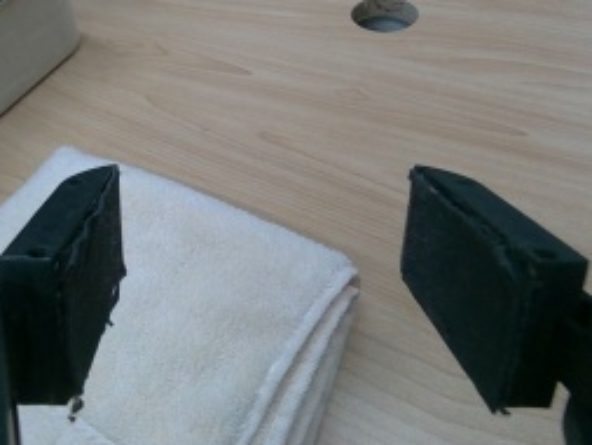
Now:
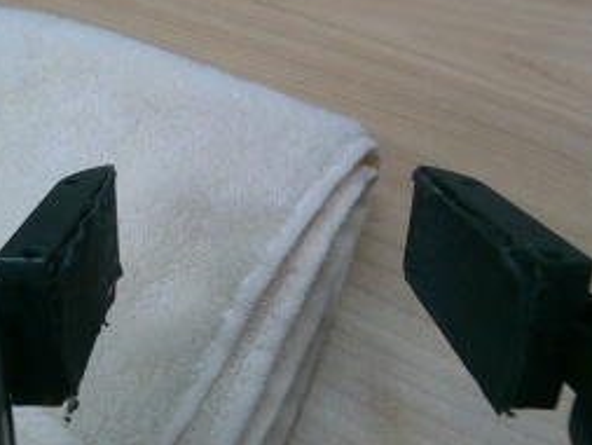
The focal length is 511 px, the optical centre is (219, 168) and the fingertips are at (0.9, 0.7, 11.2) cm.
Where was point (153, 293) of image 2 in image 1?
[208, 376]
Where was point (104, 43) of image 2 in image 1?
[165, 190]
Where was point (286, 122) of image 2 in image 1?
[296, 255]
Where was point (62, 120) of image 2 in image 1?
[137, 248]
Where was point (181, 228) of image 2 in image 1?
[226, 329]
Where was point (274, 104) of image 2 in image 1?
[288, 241]
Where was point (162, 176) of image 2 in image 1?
[212, 292]
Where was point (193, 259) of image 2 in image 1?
[235, 351]
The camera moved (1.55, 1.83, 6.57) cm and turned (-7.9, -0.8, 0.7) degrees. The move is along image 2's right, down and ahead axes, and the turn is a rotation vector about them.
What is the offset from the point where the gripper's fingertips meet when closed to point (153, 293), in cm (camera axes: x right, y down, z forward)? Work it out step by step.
In image 1: (208, 376)
Lens distortion: small
Without the rotation = (208, 376) rotated by (7.9, 0.8, -0.7) degrees = (217, 298)
Shift in x = 217 − 153 = 64 px
Pixels from centre = 217 − 219 = -2 px
Depth = (focal length × move right − pixels from centre × move ahead) ÷ shift = (511 × 1.55 − (-2) × 6.57) ÷ 64 = (792.05 − (-13.14)) ÷ 64 = 805.19 ÷ 64 = 12.6 cm
Right of the camera = (x − centre x) × depth ÷ focal length = (153 − 219) × 12.6 ÷ 511 = -1.6 cm
Down from the camera = (y − centre y) × depth ÷ focal length = (293 − 168) × 12.6 ÷ 511 = 3.1 cm
From the fingertips = (right, down, depth) − fingertips = (-1.6, 3.1, 12.6) − (0.9, 0.7, 11.2) = (-2.5, 2.4, 1.4) cm
Between the fingers? no
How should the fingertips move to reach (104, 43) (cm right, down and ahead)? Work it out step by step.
In image 1: (165, 190)
Lens distortion: small
Without the rotation = (165, 190) rotated by (7.9, 0.8, -0.7) degrees = (172, 120)
Shift in y = 120 − 43 = 77 px
Pixels from centre = 120 − 168 = -48 px
Depth = (focal length × move down − pixels from centre × move ahead) ÷ shift = (511 × 1.83 − (-48) × 6.57) ÷ 77 = (935.13 − (-315.36)) ÷ 77 = 1250.49 ÷ 77 = 16.2 cm
Right of the camera = (x − centre x) × depth ÷ focal length = (104 − 219) × 16.2 ÷ 511 = -3.6 cm
Down from the camera = (y − centre y) × depth ÷ focal length = (43 − 168) × 16.2 ÷ 511 = -4.0 cm
From the fingertips = (right, down, depth) − fingertips = (-3.6, -4.0, 16.2) − (0.9, 0.7, 11.2) = (-4.5, -4.7, 5.0) cm
Between the fingers? no
